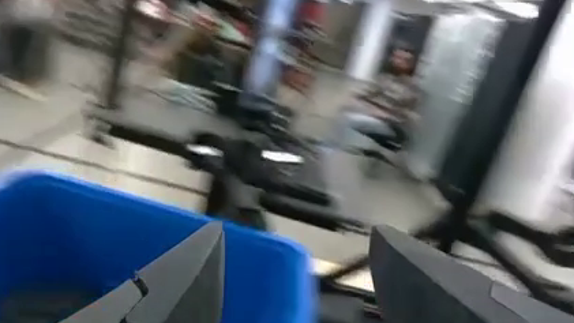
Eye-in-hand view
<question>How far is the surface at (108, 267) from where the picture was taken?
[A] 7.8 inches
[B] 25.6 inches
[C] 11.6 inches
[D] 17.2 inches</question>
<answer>B</answer>
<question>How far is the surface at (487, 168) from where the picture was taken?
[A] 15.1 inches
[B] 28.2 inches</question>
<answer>B</answer>
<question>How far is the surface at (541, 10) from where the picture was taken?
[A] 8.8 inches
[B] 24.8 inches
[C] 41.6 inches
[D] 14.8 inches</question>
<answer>B</answer>
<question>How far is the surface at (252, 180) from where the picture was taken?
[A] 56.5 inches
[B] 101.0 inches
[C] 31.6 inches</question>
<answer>C</answer>
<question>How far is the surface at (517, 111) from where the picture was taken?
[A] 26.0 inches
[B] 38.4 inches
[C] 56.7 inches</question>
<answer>A</answer>
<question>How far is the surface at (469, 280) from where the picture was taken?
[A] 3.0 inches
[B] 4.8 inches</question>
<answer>A</answer>
